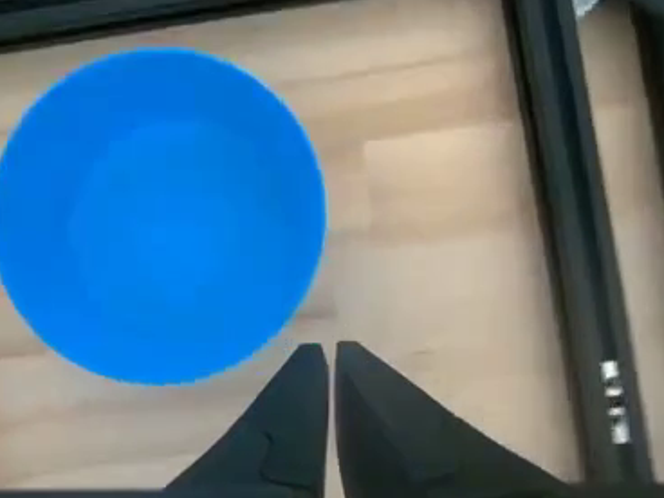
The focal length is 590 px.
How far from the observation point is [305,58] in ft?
0.84

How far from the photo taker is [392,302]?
251mm

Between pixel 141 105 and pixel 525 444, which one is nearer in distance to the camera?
pixel 141 105

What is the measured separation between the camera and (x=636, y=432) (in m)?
0.24

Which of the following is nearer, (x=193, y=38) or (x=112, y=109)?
(x=112, y=109)

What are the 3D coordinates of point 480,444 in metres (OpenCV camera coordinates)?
(0.017, 0.023, 0.069)

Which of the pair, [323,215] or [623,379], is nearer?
[323,215]

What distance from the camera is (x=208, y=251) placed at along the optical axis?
0.791ft

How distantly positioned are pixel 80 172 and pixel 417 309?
0.492 feet

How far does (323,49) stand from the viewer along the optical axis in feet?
0.84

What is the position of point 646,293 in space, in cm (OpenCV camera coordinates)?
(13.2, 1.9, 25.9)

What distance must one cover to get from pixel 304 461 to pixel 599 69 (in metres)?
0.25

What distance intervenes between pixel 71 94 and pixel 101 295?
0.08 meters

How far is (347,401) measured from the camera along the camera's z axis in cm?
8.9

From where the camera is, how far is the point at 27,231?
0.21 meters

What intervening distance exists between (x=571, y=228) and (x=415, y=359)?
0.08 metres

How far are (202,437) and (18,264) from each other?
0.335 feet

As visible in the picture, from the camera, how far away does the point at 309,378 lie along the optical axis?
0.284ft

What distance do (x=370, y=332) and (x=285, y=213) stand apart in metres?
0.06

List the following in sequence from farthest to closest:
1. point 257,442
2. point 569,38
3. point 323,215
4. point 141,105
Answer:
point 569,38 > point 141,105 > point 323,215 > point 257,442

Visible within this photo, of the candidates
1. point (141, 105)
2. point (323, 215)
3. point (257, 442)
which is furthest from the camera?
point (141, 105)

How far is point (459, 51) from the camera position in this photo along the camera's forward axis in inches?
10.28

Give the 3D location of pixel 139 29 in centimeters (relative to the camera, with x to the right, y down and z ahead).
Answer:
(-8.3, -9.5, 24.8)
